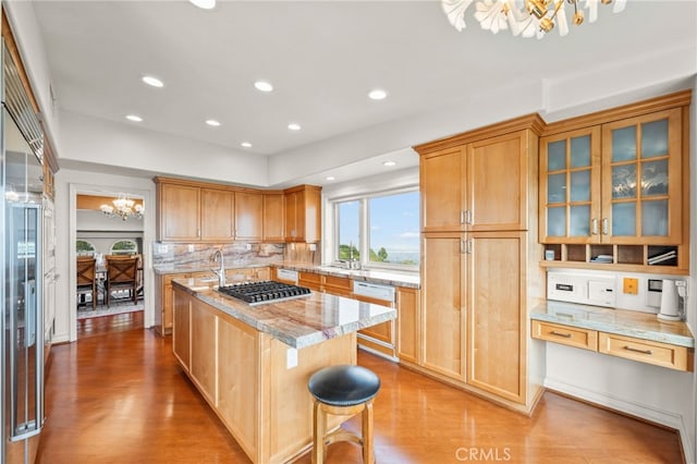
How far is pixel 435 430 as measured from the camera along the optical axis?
2.21m

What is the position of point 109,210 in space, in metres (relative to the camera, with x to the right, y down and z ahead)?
(-5.96, -0.53, 7.69)

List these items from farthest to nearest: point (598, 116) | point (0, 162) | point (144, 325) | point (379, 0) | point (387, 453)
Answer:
point (144, 325), point (598, 116), point (387, 453), point (379, 0), point (0, 162)

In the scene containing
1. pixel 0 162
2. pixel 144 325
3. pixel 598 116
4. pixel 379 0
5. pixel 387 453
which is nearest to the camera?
pixel 0 162

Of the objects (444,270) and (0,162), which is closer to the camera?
(0,162)

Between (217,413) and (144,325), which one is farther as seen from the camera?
(144,325)

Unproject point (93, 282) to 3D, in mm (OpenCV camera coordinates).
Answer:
(-4617, 916, 5578)

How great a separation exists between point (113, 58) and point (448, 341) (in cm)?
353

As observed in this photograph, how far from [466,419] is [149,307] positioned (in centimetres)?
457

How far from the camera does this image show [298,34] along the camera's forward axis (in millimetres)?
1937

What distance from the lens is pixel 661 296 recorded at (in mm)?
2248

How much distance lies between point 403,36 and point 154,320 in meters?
4.96

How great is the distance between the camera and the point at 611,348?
2107mm

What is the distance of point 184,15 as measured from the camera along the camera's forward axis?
178 centimetres

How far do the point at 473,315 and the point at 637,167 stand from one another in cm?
164

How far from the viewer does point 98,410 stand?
243cm

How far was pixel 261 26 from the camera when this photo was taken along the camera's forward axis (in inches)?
73.5

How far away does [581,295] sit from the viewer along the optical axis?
8.59 ft

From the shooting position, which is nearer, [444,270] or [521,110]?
[521,110]

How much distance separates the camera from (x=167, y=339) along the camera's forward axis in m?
4.14

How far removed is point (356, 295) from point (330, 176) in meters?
1.80

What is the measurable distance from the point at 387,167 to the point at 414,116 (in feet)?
3.28

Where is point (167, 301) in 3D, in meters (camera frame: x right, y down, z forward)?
(-2.48, 0.94, 4.21)
